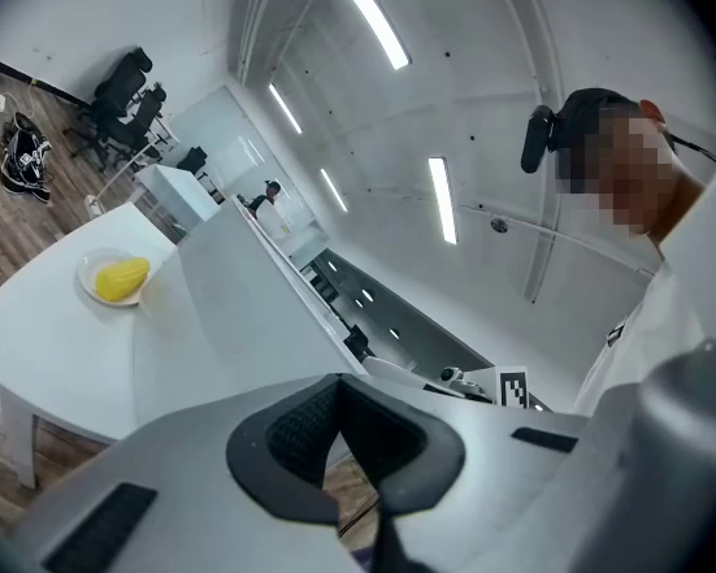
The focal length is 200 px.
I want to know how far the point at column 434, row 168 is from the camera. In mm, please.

1925 mm, roughly.

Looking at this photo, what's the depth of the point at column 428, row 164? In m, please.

Maybe 2.96 m.

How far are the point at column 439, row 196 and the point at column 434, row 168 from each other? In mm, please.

Approximately 368 mm.

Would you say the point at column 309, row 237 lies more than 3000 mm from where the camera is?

yes

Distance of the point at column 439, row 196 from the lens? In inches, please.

Somewhere near 86 in.

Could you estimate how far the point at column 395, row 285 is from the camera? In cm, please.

I'd say 427 cm.

